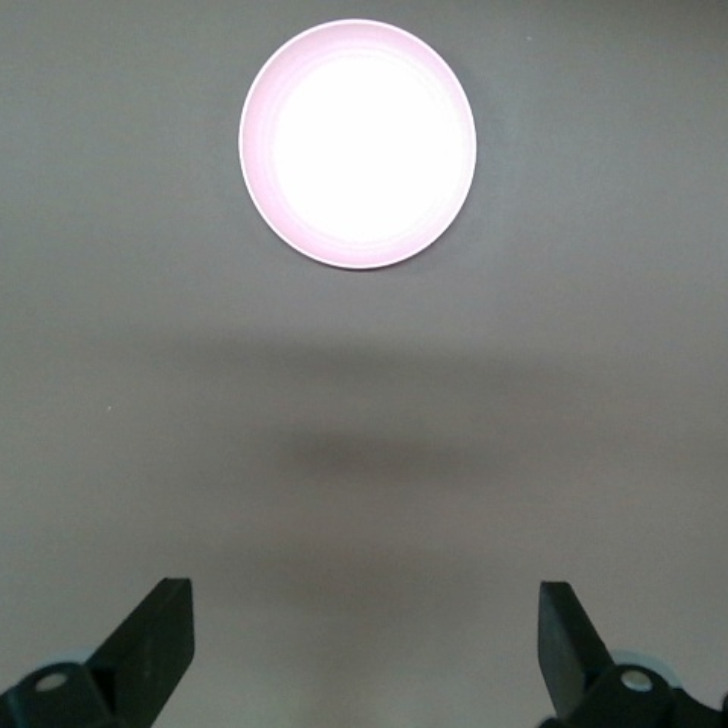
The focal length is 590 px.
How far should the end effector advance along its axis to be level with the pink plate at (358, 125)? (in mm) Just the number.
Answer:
362
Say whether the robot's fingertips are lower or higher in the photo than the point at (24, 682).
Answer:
higher
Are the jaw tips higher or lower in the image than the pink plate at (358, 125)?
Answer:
lower
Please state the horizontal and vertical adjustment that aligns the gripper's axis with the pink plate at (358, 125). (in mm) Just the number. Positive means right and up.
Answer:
-30, 242
